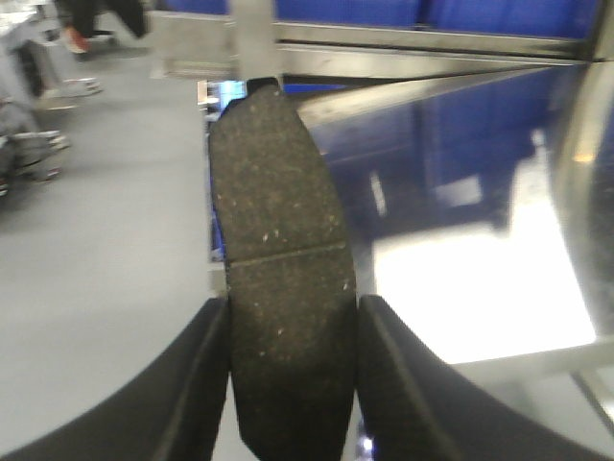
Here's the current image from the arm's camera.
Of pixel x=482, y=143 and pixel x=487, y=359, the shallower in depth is pixel x=487, y=359.
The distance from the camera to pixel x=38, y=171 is 2.10 metres.
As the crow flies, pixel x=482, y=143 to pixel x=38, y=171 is 2.03 metres.
